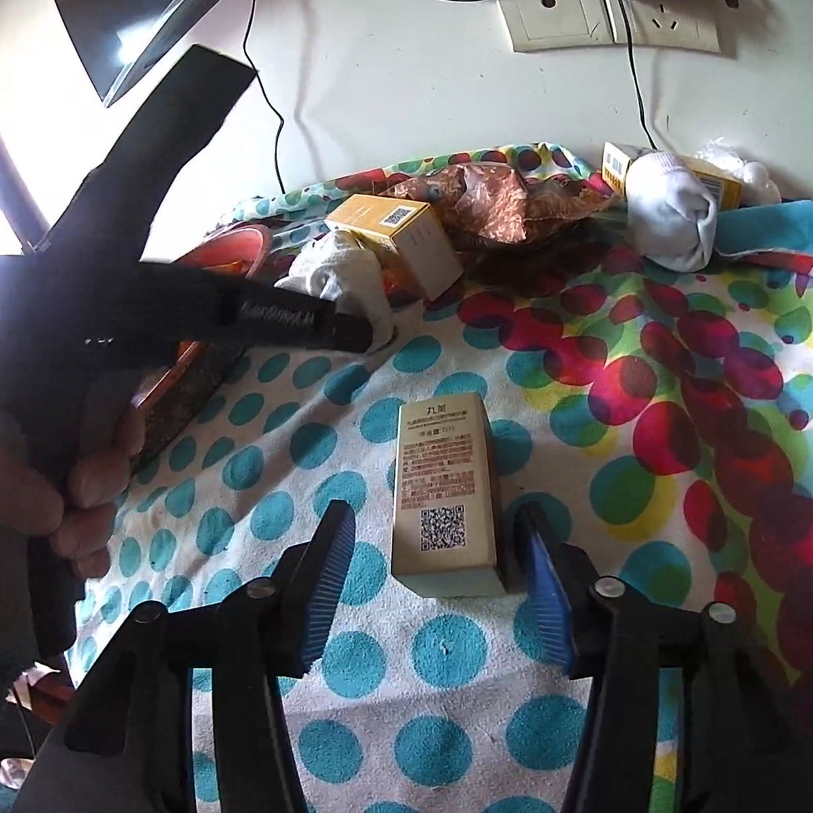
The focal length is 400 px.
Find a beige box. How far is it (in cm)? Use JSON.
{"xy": [445, 499], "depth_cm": 11.2}
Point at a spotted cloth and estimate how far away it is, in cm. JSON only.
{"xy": [662, 421], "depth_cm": 12.9}
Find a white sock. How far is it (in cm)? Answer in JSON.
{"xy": [347, 276], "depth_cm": 16.9}
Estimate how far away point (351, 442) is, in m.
0.175
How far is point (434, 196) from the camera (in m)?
0.208
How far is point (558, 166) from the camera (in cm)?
29.2
